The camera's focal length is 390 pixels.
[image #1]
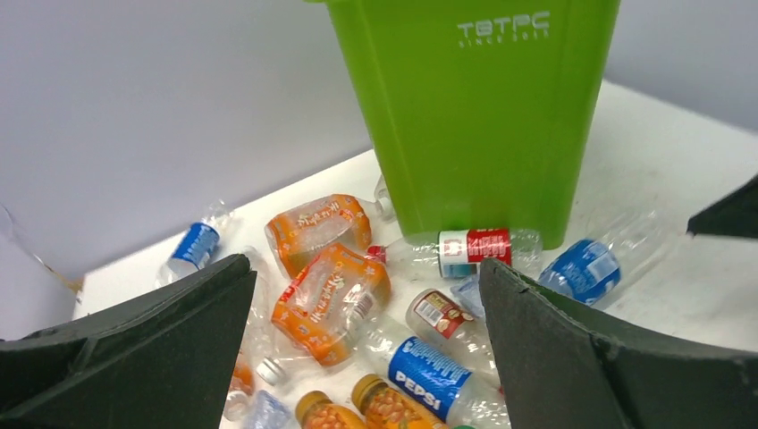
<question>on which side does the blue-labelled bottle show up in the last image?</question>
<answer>left</answer>
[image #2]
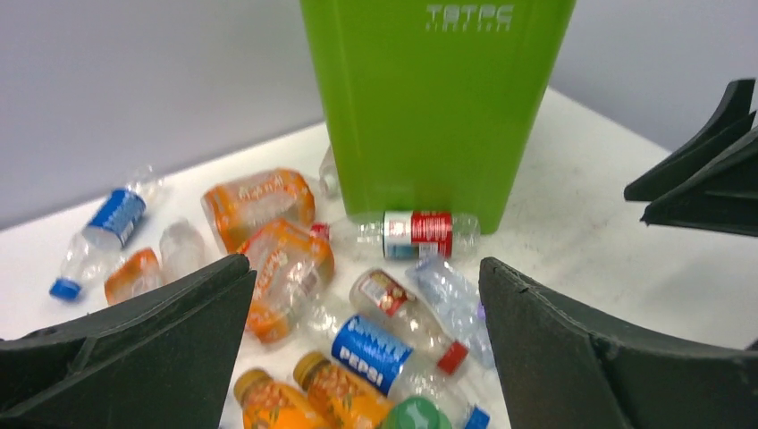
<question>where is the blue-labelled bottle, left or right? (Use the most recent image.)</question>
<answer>left</answer>
